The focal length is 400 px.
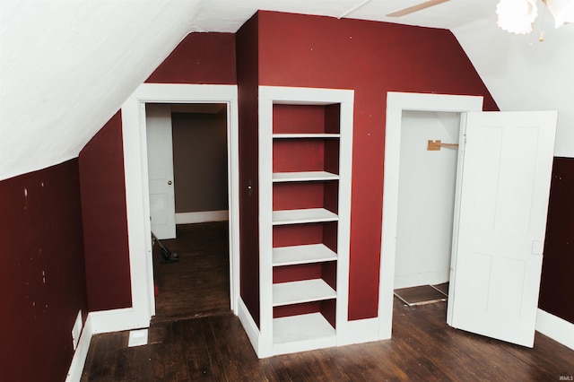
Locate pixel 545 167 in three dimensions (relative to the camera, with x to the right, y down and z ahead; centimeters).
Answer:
(202, -19, 308)

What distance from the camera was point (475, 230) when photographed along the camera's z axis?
3.43m

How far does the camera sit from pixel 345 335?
330cm

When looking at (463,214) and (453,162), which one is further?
(453,162)

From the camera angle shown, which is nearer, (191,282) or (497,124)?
(497,124)

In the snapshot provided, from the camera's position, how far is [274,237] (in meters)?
3.40

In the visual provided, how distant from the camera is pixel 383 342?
11.0 feet

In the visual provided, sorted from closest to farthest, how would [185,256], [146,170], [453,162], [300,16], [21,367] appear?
[21,367]
[300,16]
[146,170]
[453,162]
[185,256]

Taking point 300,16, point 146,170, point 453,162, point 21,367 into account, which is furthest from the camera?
point 453,162

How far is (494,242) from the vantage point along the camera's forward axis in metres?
3.34

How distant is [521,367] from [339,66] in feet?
8.74

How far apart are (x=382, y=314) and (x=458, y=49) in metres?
2.36

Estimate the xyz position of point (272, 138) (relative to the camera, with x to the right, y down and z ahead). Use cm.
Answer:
(-11, -39, 295)

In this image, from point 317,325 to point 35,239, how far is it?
2.28m

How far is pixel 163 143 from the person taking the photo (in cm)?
595

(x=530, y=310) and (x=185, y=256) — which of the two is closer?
(x=530, y=310)

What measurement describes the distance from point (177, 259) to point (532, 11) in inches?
186

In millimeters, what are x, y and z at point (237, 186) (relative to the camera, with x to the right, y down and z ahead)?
(-456, -37, 3629)

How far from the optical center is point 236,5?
2.69m

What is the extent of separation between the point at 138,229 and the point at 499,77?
10.9ft

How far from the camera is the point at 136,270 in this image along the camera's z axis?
347 centimetres

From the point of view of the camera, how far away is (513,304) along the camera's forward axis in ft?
10.8

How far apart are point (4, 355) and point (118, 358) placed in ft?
5.44
